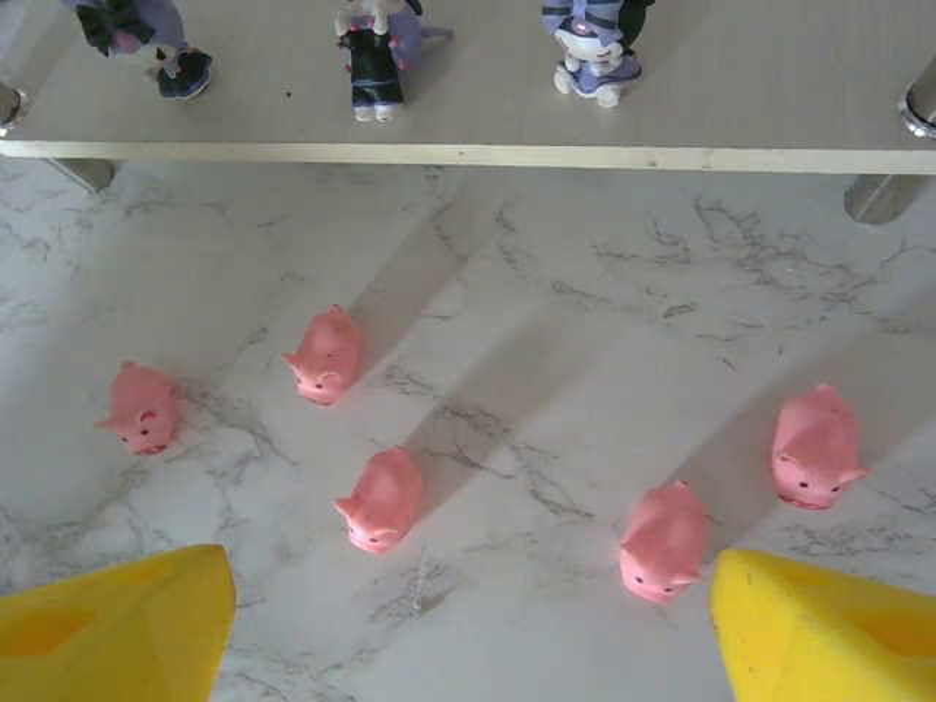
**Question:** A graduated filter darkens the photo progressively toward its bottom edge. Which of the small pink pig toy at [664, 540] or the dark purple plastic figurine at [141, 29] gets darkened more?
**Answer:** the small pink pig toy

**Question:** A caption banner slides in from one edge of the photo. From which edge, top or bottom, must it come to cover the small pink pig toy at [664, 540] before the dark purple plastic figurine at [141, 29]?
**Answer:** bottom

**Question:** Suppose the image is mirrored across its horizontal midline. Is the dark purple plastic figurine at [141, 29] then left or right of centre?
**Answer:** left

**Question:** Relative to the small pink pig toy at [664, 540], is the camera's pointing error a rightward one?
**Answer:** no

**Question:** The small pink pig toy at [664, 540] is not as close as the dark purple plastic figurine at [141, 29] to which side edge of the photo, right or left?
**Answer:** left

